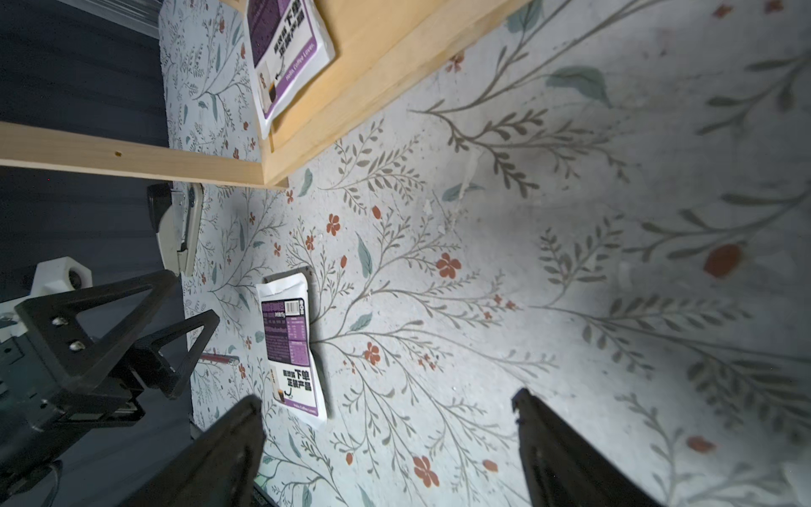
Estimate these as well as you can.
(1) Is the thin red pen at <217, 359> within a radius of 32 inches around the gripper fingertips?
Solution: yep
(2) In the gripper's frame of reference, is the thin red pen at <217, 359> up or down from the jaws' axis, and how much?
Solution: down: 8.9 inches
